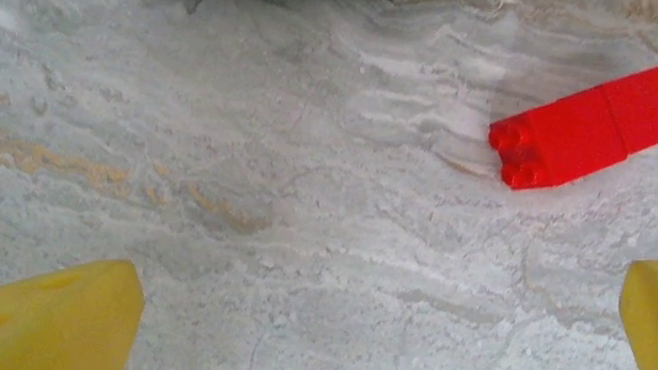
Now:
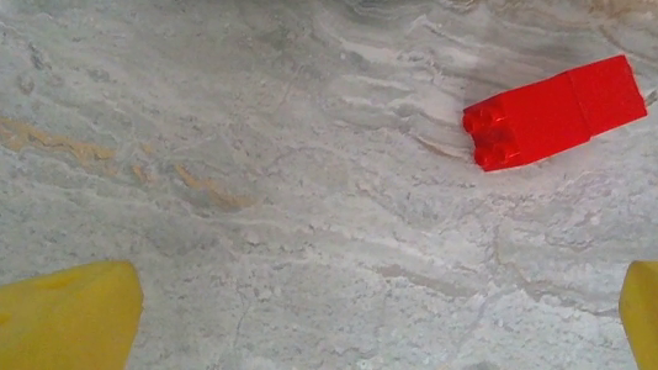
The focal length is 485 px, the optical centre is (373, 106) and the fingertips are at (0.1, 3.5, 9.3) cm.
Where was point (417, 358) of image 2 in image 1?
out of view
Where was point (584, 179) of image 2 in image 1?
[621, 197]
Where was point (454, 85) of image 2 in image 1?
[479, 98]
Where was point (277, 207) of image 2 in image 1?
[293, 230]
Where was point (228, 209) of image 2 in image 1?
[243, 231]
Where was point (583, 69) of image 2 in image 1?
[619, 82]
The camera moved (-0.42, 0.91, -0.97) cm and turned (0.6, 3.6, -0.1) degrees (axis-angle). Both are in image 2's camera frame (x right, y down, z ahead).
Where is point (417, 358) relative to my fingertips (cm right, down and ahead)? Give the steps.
Match in image 1: out of view, so can't triangulate
Depth ~ 19.8 cm
Right of the camera = (x - centre x) * depth / focal length = (417 - 373) * 19.8 / 485 = 1.8 cm
Down from the camera = (y - centre y) * depth / focal length = (358 - 106) * 19.8 / 485 = 10.3 cm
Offset = (right, down, depth) - fingertips = (1.8, 10.3, 19.8) - (0.1, 3.5, 9.3) = (1.7, 6.8, 10.5) cm
Between the fingers? no
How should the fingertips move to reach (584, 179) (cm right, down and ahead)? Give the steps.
Match in image 1: (621, 197)
Lens distortion: small
Without the rotation = (621, 197) rotated by (-0.6, -3.6, 0.1) degrees = (584, 200)
Disparity in y = 200 - 179 = 21 px
Pixels from centre = 200 - 106 = 94 px
Depth = (focal length * move down - pixels from centre * move ahead) / disparity = (485 * 0.91 - 94 * (-0.97)) / 21 = (441.35 - (-91.18)) / 21 = 532.53 / 21 = 25.4 cm
Right of the camera = (x - centre x) * depth / focal length = (584 - 373) * 25.4 / 485 = 11.1 cm
Down from the camera = (y - centre y) * depth / focal length = (179 - 106) * 25.4 / 485 = 3.8 cm
Offset = (right, down, depth) - fingertips = (11.1, 3.8, 25.4) - (0.1, 3.5, 9.3) = (11.0, 0.3, 16.1) cm
Between the fingers? no
